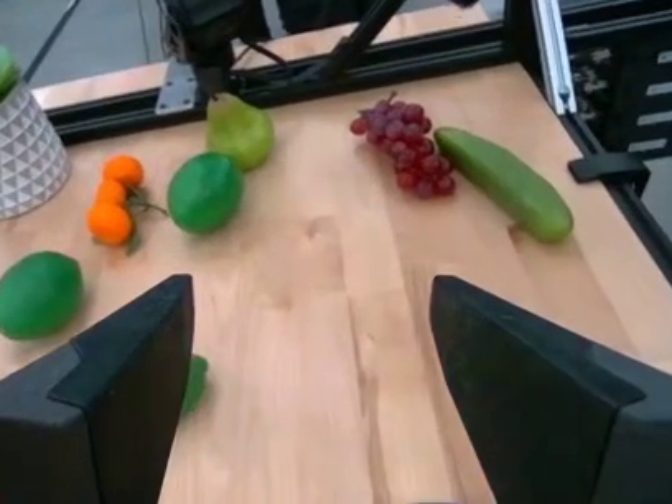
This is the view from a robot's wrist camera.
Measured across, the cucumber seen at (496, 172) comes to four centimetres.
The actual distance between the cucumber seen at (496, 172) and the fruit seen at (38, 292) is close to forty centimetres.
